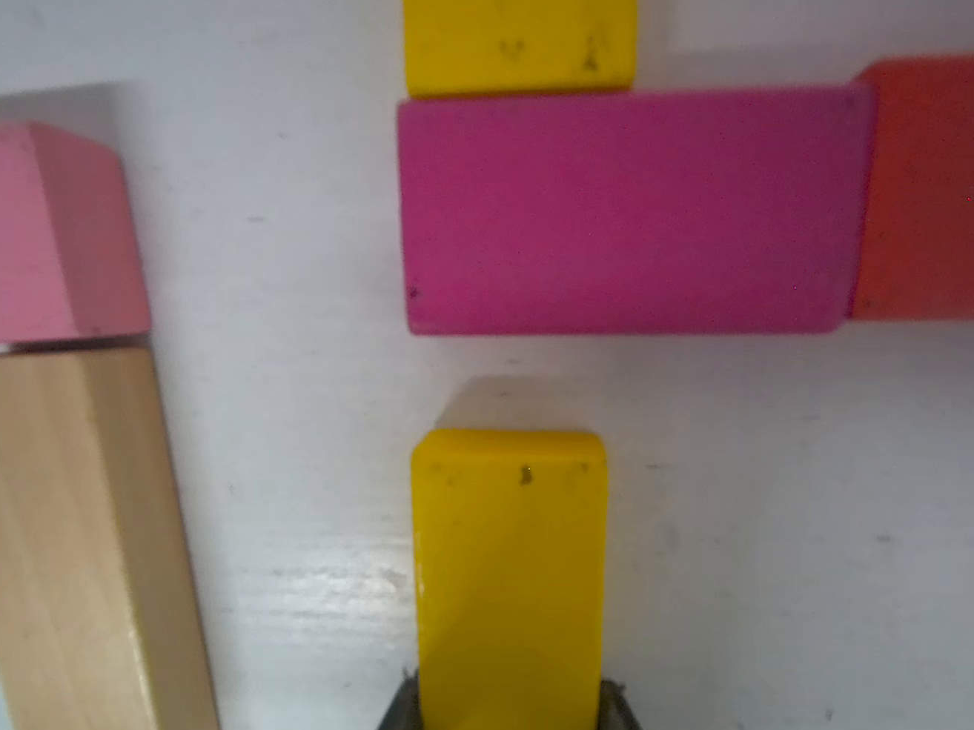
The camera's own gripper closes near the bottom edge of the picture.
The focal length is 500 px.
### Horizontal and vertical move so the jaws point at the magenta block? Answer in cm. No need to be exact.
right 1 centimeter, then up 8 centimeters

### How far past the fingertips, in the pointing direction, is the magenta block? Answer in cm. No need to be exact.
1 centimeter

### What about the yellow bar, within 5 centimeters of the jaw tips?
no

